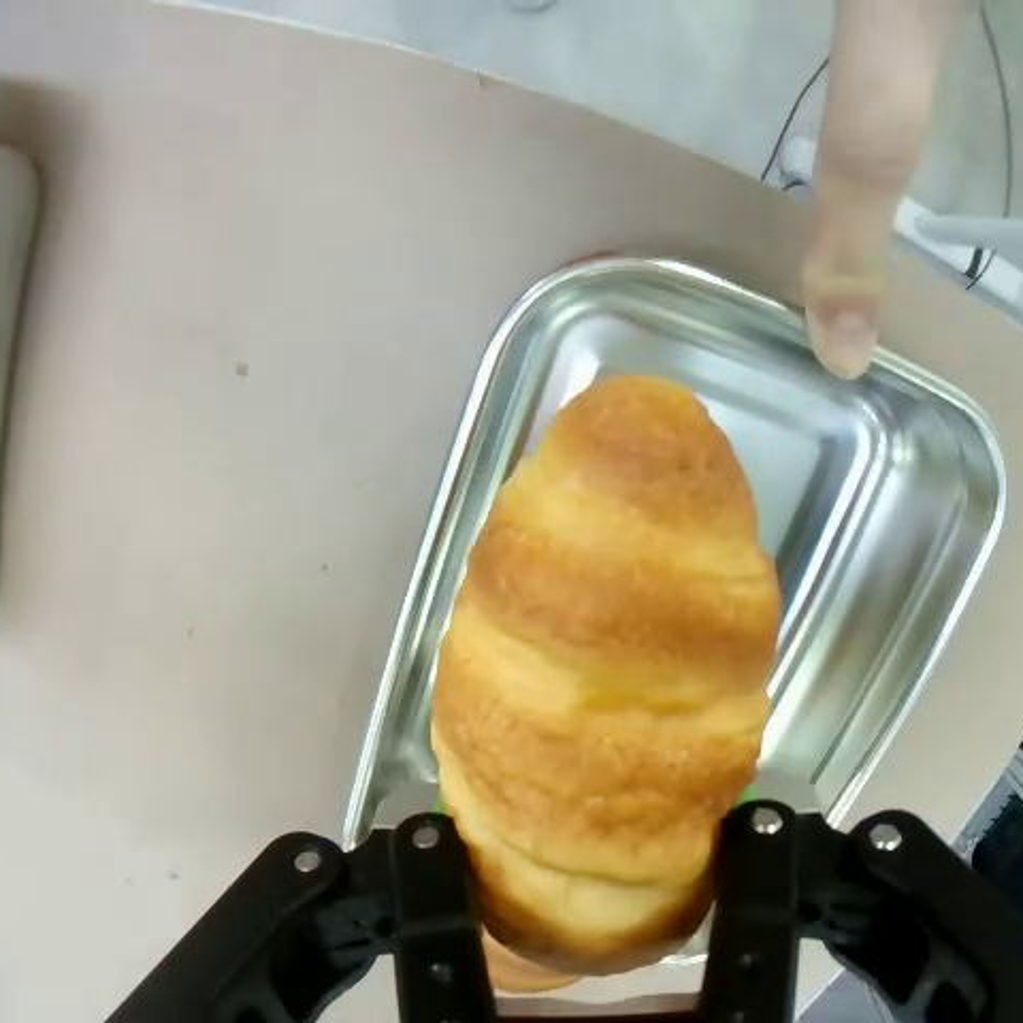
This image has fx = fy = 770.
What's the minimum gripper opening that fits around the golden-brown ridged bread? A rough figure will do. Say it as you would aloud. Forty-eight millimetres
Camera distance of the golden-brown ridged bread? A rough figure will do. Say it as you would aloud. Ninety-four millimetres
